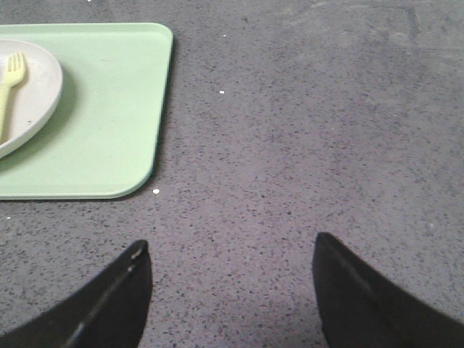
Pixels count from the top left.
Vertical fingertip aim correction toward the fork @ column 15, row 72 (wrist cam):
up
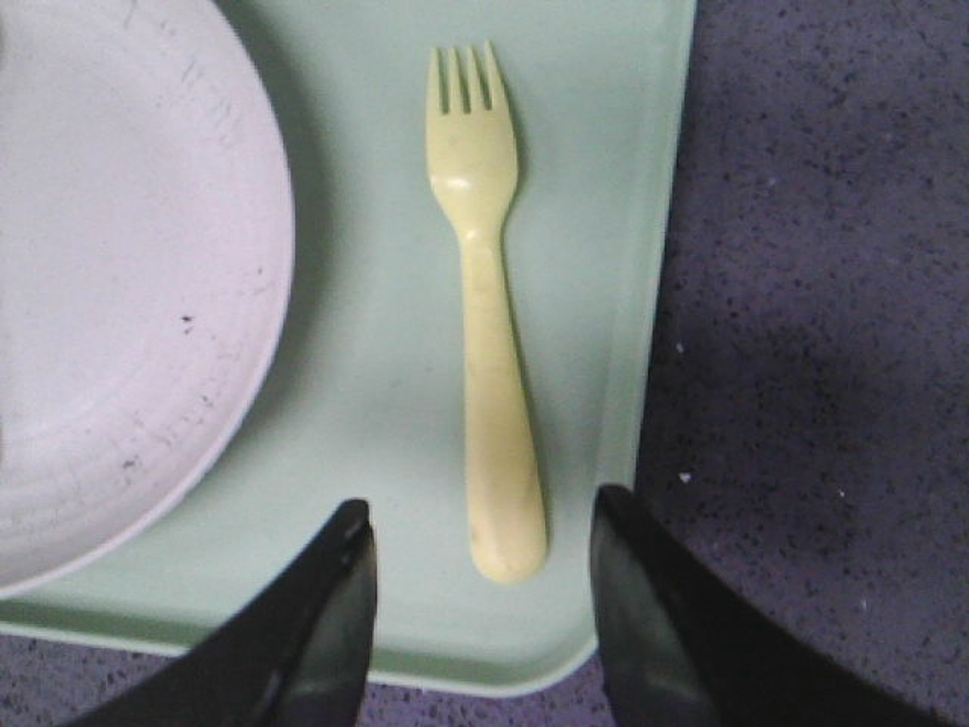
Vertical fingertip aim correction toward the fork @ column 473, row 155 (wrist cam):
up
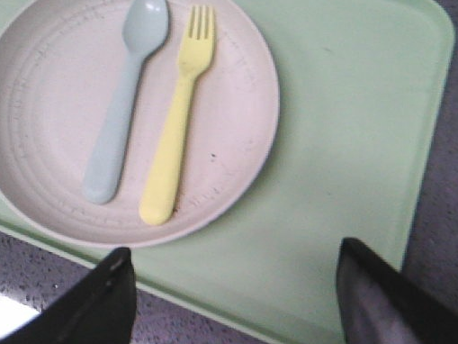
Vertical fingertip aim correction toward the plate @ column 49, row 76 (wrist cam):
up
